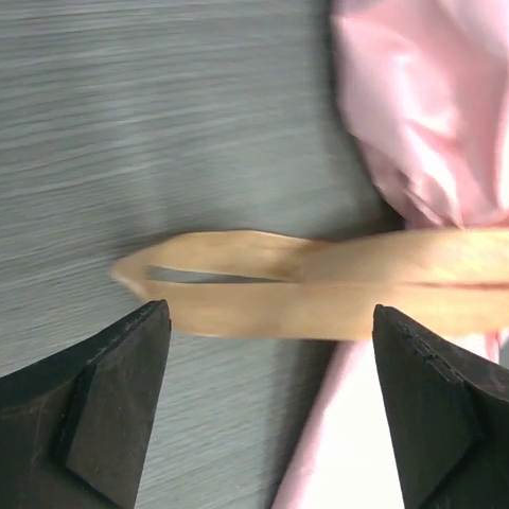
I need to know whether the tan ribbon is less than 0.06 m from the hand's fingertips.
No

